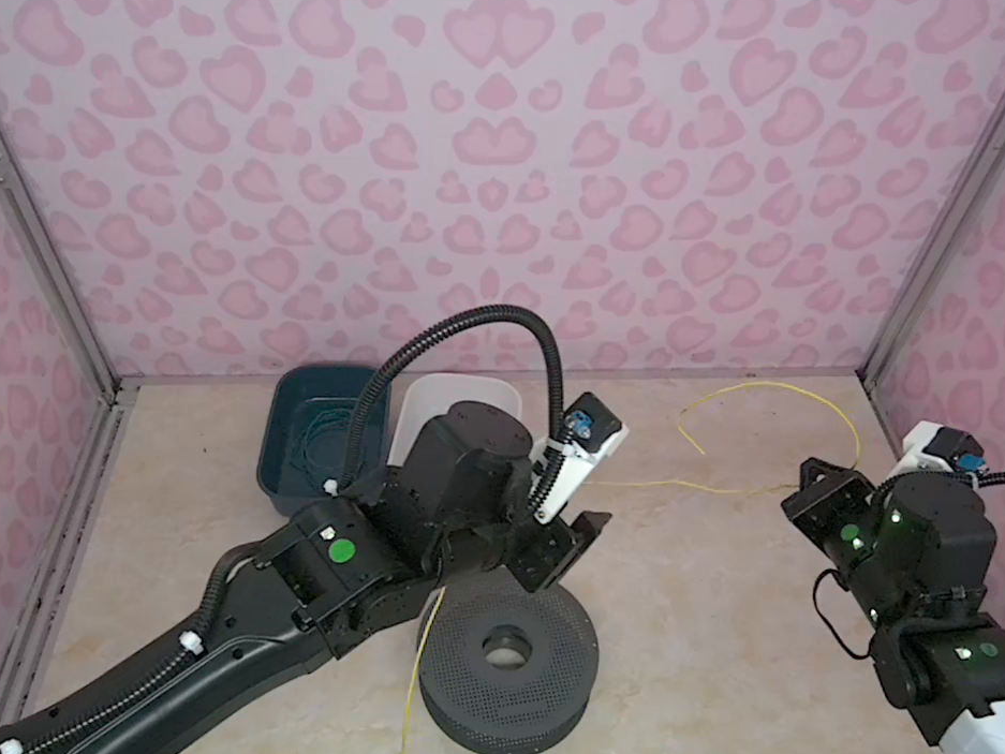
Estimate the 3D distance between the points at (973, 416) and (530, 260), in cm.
61.8
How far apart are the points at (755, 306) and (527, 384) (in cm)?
35.1
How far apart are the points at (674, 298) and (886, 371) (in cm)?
36.6
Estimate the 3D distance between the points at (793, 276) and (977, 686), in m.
0.740
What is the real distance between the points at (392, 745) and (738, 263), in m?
0.783
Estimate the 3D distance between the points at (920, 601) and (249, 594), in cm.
45.4
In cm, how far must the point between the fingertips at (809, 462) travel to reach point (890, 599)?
20.1
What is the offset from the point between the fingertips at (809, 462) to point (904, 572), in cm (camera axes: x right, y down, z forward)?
-1.8, 7.4, -19.2
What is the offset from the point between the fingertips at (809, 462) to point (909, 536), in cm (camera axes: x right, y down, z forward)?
-2.3, 4.8, -20.5
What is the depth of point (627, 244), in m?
1.090
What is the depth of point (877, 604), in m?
0.598
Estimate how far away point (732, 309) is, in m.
1.173
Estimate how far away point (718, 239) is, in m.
1.086
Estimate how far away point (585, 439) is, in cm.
54.3
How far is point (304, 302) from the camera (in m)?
1.162
